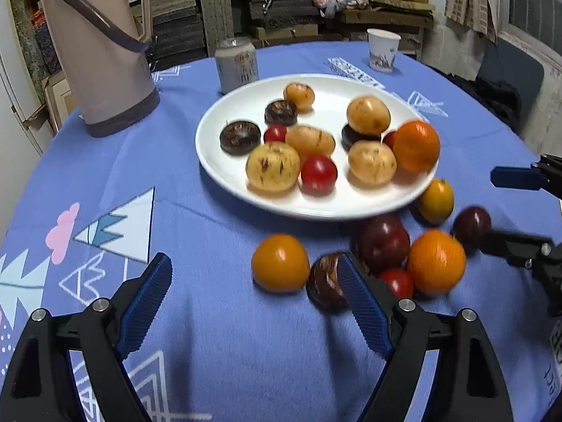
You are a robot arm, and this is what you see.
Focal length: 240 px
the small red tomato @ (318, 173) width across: 3.1 centimeters
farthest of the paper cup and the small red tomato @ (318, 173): the paper cup
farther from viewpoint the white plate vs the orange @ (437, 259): the white plate
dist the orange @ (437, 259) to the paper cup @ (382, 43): 44.4 centimeters
